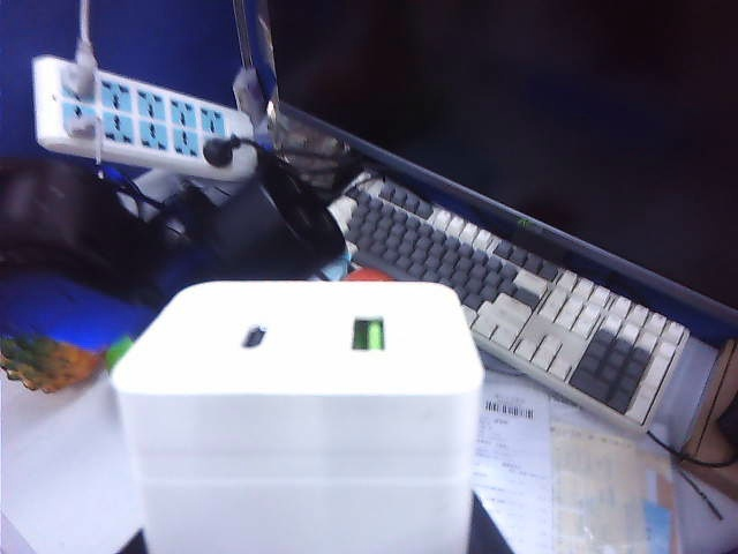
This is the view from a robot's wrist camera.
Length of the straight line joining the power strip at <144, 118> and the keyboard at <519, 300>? 0.499 meters
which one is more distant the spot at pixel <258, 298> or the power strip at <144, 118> The power strip at <144, 118>
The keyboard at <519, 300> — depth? 0.600 meters
